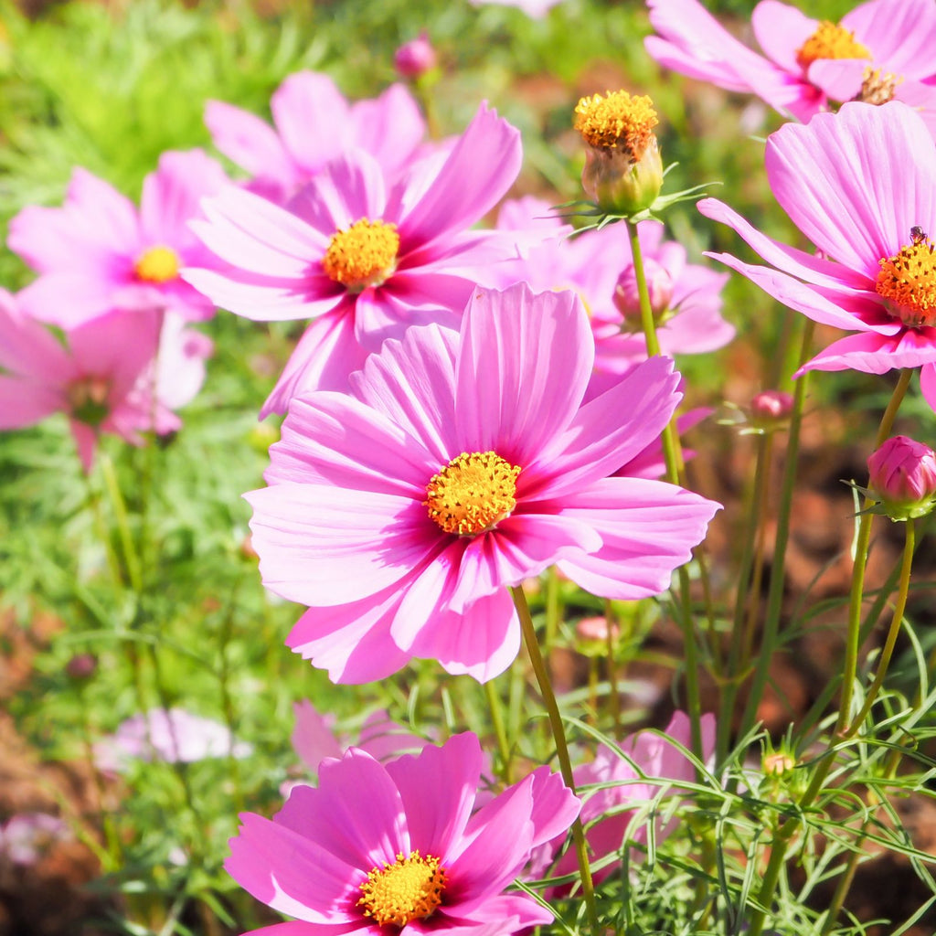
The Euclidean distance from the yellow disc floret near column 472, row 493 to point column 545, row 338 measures 2.6 centimetres.
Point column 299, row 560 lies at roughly 25.8 centimetres from the camera.
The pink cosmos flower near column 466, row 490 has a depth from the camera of 26.1 centimetres.
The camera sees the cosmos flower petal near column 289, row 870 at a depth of 26.0 centimetres.
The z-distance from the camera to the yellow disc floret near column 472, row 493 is 26.0 centimetres.
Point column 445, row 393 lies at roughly 27.3 centimetres from the camera.
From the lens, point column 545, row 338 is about 26.3 centimetres away.
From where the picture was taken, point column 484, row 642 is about 24.7 centimetres away.
